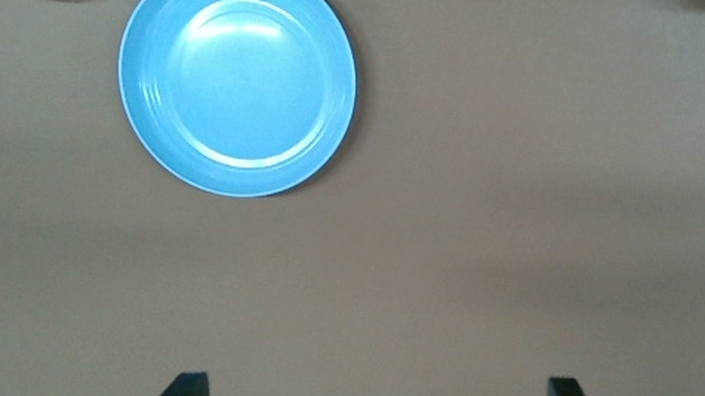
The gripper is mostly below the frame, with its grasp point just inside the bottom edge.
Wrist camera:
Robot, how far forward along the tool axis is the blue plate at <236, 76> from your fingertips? 351 mm
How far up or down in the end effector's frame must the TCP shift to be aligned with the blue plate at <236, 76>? up: 112 mm
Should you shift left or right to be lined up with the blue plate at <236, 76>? left
